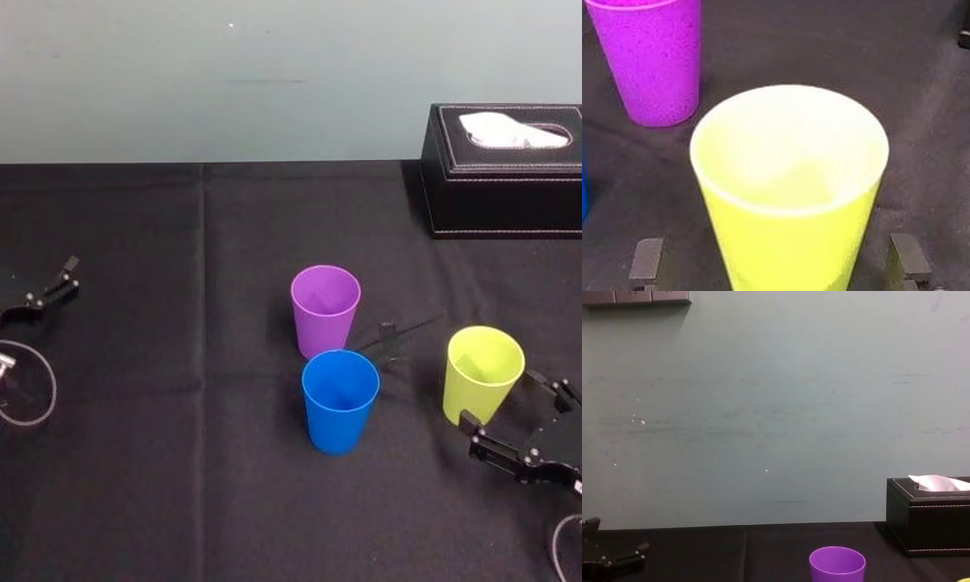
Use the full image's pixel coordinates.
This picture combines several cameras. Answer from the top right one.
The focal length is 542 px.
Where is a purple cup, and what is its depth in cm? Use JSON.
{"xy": [647, 40], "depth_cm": 27.3}
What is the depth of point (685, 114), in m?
0.317
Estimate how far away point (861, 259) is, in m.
0.236
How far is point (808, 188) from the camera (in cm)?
21.4
